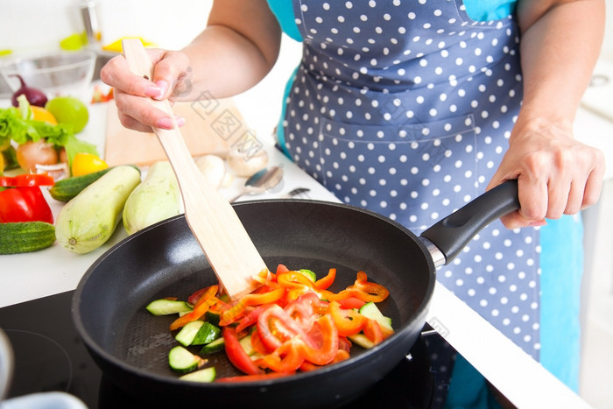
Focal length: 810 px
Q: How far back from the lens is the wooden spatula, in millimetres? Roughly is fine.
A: 789 millimeters
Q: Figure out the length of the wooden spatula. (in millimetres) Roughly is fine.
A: 270 millimeters
